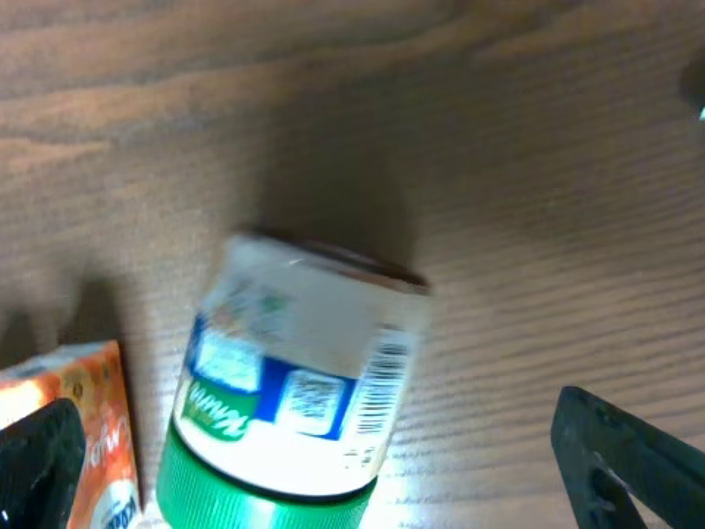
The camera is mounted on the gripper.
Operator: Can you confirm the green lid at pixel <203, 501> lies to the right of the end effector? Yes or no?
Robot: No
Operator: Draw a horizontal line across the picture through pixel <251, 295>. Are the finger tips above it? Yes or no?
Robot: No
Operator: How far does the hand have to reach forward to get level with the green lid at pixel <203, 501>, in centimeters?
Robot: 1.0 cm
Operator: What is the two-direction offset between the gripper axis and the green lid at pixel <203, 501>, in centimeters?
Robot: 2.6 cm to the left / 3.1 cm down
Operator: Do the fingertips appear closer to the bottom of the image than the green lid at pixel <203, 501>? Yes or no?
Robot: No
